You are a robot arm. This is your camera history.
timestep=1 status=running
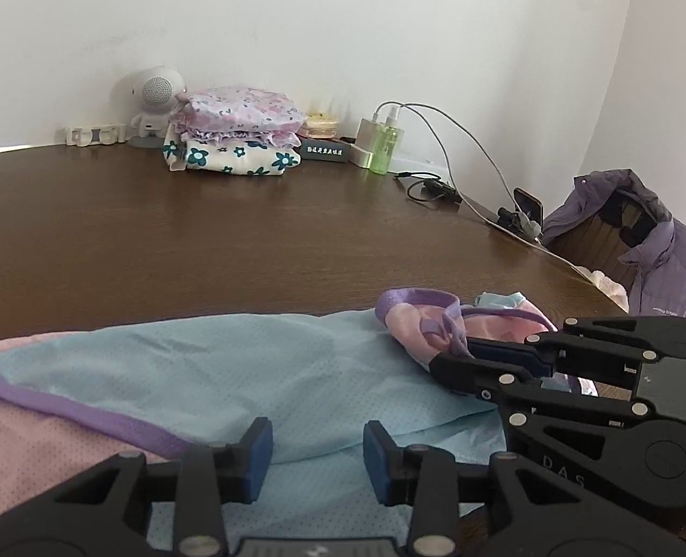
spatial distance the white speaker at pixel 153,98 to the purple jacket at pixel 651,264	1.027 m
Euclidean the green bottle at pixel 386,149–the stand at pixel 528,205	0.264 m
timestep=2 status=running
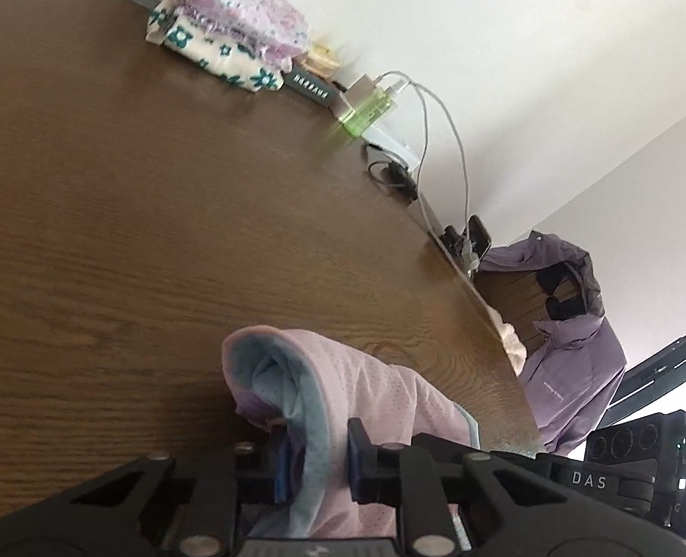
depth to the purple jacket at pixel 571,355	0.807 m
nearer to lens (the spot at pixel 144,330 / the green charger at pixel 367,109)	the spot at pixel 144,330
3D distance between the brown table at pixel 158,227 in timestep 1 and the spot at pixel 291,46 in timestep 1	0.496 m
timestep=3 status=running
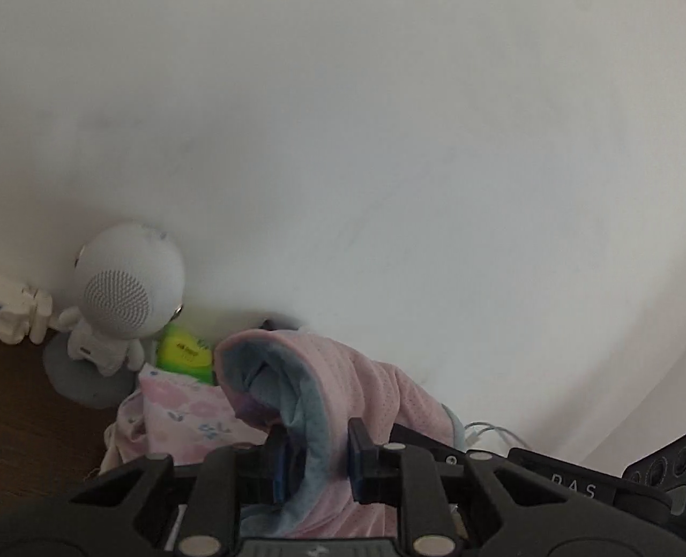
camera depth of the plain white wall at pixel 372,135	0.296 m
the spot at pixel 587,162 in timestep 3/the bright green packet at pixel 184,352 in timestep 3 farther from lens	the spot at pixel 587,162 in timestep 3
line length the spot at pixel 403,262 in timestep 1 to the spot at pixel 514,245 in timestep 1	0.274 m
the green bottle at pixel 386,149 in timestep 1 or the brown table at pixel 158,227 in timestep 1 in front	the brown table
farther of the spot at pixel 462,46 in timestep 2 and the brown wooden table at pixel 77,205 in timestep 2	the spot at pixel 462,46 in timestep 2
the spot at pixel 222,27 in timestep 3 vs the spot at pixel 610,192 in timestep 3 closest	the spot at pixel 222,27 in timestep 3
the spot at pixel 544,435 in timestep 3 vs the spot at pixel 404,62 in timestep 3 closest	the spot at pixel 404,62 in timestep 3
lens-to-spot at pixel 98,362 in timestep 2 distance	0.131 m
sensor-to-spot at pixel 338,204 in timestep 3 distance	0.318 m
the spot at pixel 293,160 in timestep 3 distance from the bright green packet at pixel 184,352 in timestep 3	0.166 m
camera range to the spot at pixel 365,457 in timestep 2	0.101 m
